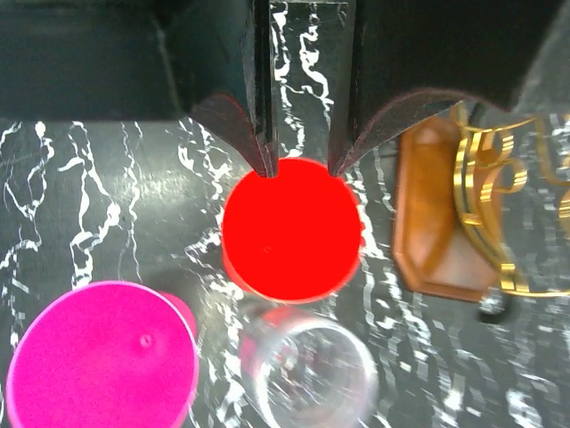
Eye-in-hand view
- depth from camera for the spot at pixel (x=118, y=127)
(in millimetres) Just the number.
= 354
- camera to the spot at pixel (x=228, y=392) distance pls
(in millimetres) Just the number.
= 324
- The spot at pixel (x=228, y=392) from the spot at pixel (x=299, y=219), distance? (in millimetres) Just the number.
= 211
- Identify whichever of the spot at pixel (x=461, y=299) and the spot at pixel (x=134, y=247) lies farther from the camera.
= spot at pixel (x=461, y=299)
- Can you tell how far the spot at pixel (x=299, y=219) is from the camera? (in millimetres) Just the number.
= 206
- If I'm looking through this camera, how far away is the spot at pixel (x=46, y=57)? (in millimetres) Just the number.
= 31
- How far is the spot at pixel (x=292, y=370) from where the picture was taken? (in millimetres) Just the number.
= 195
